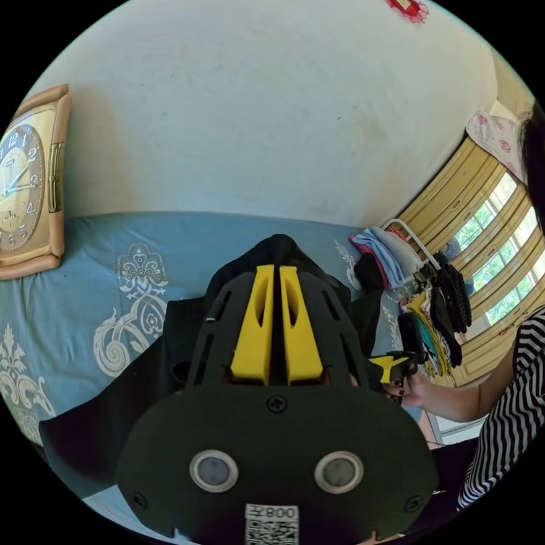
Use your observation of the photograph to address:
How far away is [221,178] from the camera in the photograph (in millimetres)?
439

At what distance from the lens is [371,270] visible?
67.1 cm

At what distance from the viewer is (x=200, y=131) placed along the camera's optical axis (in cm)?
30.6

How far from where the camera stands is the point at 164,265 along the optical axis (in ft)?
1.12

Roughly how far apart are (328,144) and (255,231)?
394 millimetres

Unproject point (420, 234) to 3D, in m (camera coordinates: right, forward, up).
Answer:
(1.348, 1.202, 0.348)

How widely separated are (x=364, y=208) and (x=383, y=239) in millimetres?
308

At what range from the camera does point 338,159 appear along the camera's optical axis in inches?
21.49

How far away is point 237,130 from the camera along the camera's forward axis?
0.34 m

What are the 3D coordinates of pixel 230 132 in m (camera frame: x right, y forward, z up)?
(-0.107, 0.341, 0.346)

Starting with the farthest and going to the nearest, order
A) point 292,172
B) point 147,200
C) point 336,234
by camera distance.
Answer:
point 336,234, point 292,172, point 147,200

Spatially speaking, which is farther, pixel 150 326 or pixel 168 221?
pixel 168 221

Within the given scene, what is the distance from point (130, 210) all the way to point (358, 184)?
927mm

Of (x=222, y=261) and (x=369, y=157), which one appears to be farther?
(x=369, y=157)

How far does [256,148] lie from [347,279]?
55.7cm

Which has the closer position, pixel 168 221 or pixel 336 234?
pixel 168 221

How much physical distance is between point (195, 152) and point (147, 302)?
361 millimetres

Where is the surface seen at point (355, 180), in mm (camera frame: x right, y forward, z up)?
(388, 694, 433)

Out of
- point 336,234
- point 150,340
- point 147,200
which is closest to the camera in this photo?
point 150,340

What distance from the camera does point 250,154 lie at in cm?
41.6

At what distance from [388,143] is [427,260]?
3.794 feet

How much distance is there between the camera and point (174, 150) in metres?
0.31

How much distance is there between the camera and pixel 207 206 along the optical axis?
1.617 feet
